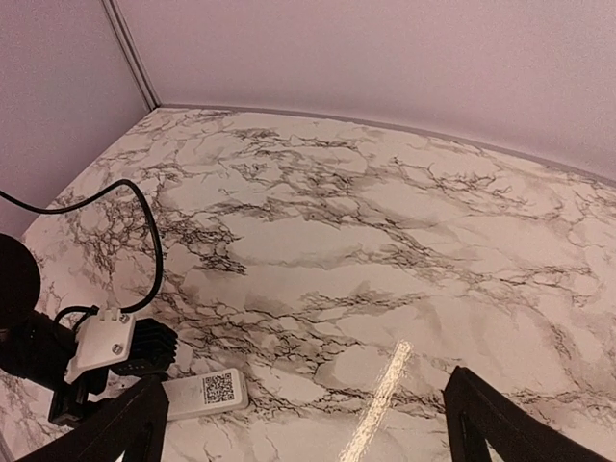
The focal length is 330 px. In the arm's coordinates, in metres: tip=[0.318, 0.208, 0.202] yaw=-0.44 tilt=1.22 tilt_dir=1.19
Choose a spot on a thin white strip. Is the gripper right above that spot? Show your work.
Thin white strip: pixel (353, 448)
Where the gripper would land: (345, 448)
Gap right in the image ≈ 0.007 m
Gap up in the image ≈ 0.000 m
Image right, in the arm's axes = (cos(yaw), sin(yaw)) = (cos(-0.44), sin(-0.44)) = (0.905, -0.426)
Image up, in the arm's axes = (-sin(yaw), cos(yaw)) = (0.426, 0.905)
Move = gap right · image right + gap up · image up = 0.007 · (0.905, -0.426) + 0.000 · (0.426, 0.905) = (0.006, -0.003) m
Goal = tip + move = (0.318, 0.208) + (0.006, -0.003) = (0.324, 0.205) m
Distance to move = √(0.006² + (-0.003)²) = 0.007 m
Lined up (within 0.02 m)? 0.007 < 0.02, so yes
